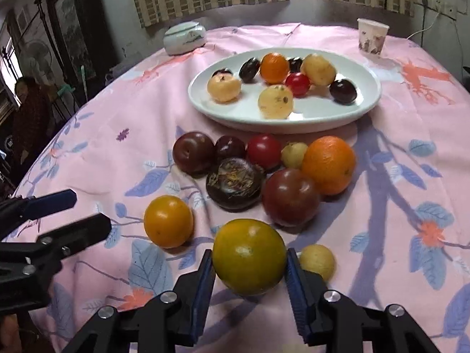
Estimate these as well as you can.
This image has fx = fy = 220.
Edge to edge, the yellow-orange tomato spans 3.8 centimetres.
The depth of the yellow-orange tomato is 10.0 centimetres.
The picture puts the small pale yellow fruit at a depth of 12.1 centimetres.
